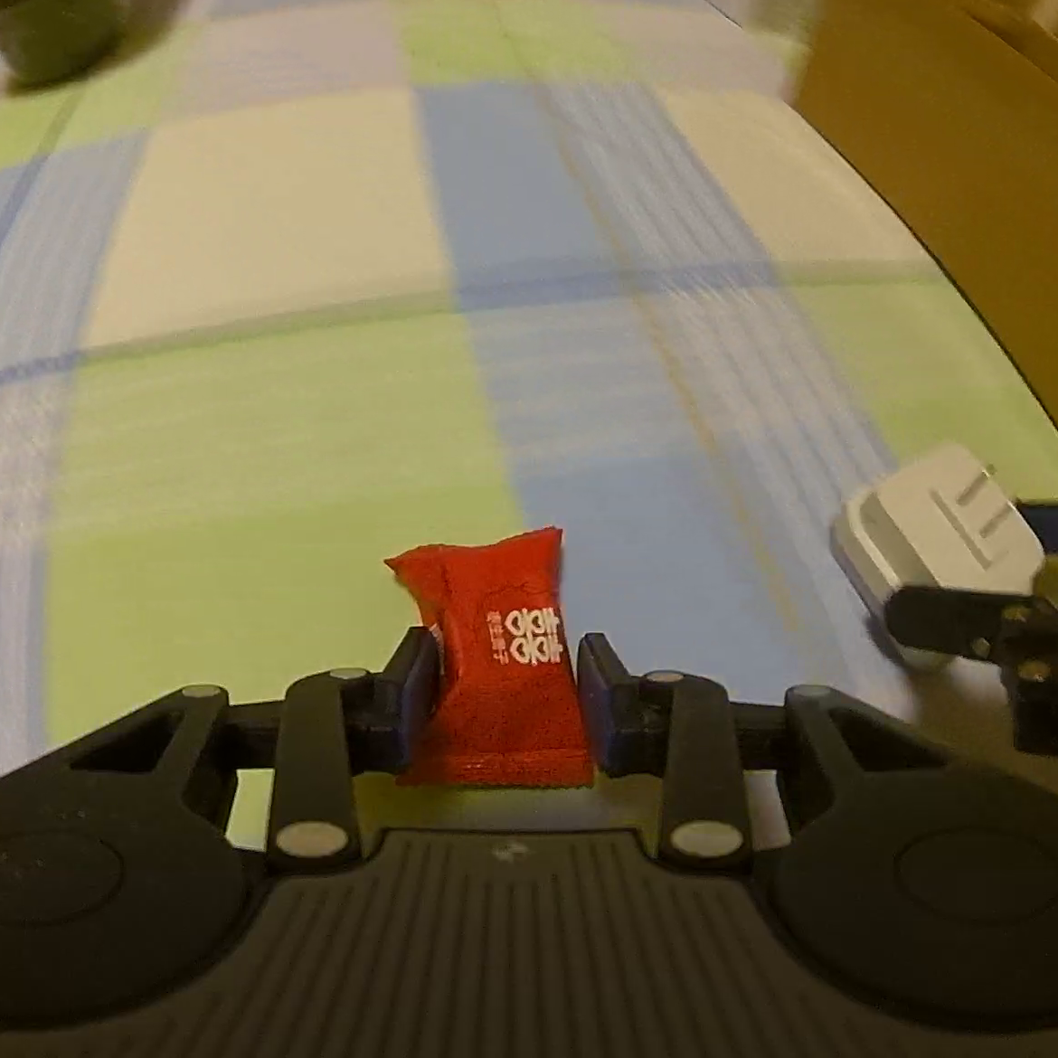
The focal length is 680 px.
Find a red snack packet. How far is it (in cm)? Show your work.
Position in the image: (505, 722)
Edges: (467, 547), (499, 785)
Size in pixels = √((499 - 467)² + (785 - 547)²) = 240 px
Physical size ≈ 5.6 cm
Depth = focal length · physical size / size in pixels = 680 · 5.6 / 240 = 15.9 cm
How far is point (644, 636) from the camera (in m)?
0.181
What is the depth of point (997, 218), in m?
0.247
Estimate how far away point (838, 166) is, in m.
0.335
